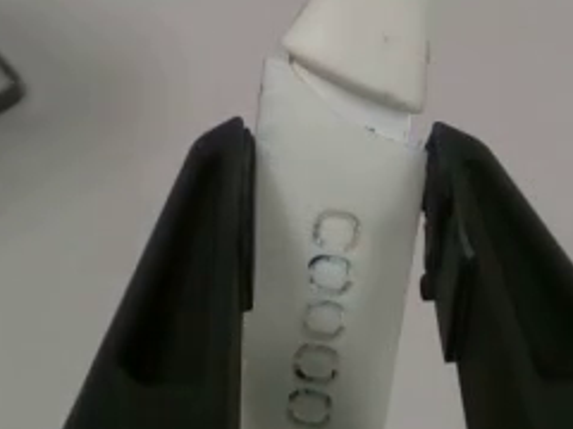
Check if the spot at (333,322) is closer to camera than the spot at (41,225).
Yes
How far off is the grip at (337,170) from whoever took this picture? A rough figure will do.
From the lens, the grip at (337,170) is about 11 cm away.
The spot at (356,344) to the grip at (337,170), how far? A rough figure will do.
The Euclidean distance from the spot at (356,344) to the grip at (337,170) measures 3 cm.
Hey, which is nearer the camera, the spot at (316,392) or the spot at (524,127)?
Looking at the spot at (316,392) and the spot at (524,127), what sits nearer the lens is the spot at (316,392).
Tell me which of the spot at (569,208) and the spot at (390,184) sits nearer to the lens.
Depth-wise, of the spot at (569,208) and the spot at (390,184), the nearer is the spot at (390,184).
How much distance separates the camera from the spot at (356,344)? A rough figure will do.
From the lens, the spot at (356,344) is about 12 cm away.
